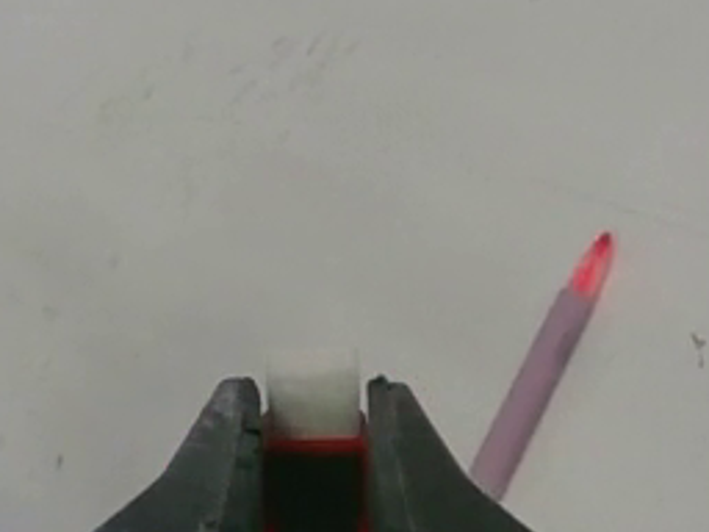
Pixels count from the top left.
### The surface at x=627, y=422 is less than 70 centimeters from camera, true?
yes

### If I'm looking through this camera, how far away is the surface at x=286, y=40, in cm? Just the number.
52.8

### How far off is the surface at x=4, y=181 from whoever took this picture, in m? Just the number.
0.564

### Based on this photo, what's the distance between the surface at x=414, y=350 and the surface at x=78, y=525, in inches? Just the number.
5.4

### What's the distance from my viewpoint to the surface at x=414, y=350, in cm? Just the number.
40.3

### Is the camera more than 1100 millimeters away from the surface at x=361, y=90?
no

